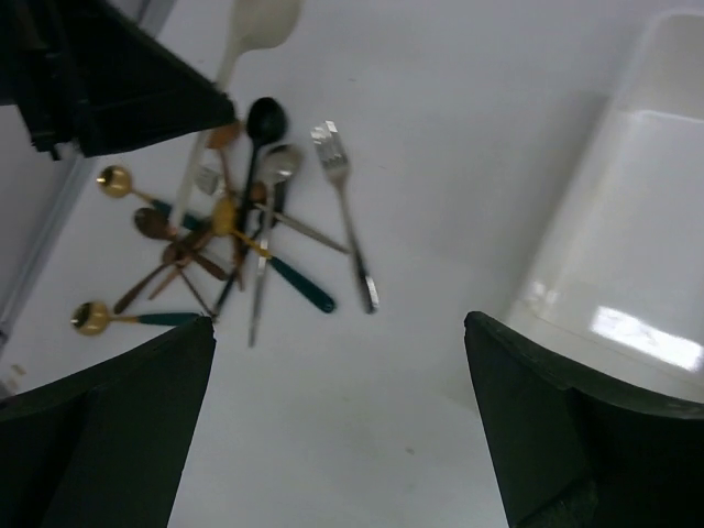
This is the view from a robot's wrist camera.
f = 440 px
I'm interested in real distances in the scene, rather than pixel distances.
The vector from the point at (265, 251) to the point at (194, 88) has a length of twenty-one centimetres.
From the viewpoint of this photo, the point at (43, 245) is sixty centimetres away.
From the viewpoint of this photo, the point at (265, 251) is forty-three centimetres away.
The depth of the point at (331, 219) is forty-two centimetres.
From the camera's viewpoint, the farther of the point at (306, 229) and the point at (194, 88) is the point at (306, 229).
